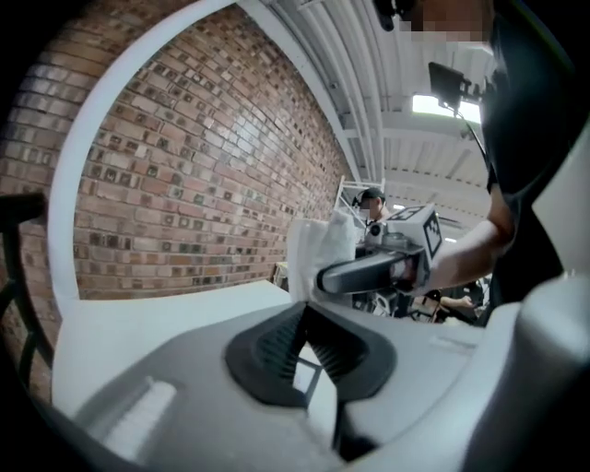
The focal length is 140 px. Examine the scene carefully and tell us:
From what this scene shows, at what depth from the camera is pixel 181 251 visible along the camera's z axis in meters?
0.56

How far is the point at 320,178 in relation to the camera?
1509 millimetres

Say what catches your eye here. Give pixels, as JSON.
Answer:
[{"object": "cloth", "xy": [318, 247]}]

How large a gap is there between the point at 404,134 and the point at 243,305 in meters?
2.53

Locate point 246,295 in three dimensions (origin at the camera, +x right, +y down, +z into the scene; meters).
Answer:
(-0.227, 0.270, 0.557)

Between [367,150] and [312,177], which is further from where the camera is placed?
[367,150]

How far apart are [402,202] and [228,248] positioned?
413.5 centimetres

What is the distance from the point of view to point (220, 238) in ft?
2.41

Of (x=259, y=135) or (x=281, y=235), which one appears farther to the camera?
(x=281, y=235)

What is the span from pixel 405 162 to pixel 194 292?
344.0 cm

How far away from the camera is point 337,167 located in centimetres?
185.0

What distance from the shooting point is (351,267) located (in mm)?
102

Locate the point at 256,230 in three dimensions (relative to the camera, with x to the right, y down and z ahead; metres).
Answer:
(-0.292, -0.027, 0.947)

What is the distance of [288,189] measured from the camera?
111.9cm

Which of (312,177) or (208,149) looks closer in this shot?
(208,149)

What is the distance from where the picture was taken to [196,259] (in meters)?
0.64

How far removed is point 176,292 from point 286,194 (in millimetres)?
1000

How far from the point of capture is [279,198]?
1.07m
